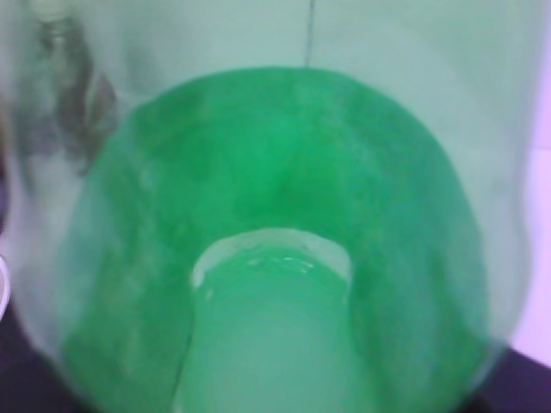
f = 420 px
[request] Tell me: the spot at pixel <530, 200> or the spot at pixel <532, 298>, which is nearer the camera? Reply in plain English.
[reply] The spot at pixel <532, 298>, it seems.
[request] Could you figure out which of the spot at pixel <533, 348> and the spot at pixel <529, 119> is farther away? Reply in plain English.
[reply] The spot at pixel <529, 119>, by depth.
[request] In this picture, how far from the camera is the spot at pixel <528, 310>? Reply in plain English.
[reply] Maybe 27.7 centimetres.
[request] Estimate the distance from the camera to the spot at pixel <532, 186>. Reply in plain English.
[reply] The camera is 34.6 centimetres from the spot at pixel <532, 186>.
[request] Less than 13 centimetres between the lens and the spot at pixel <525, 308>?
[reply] No
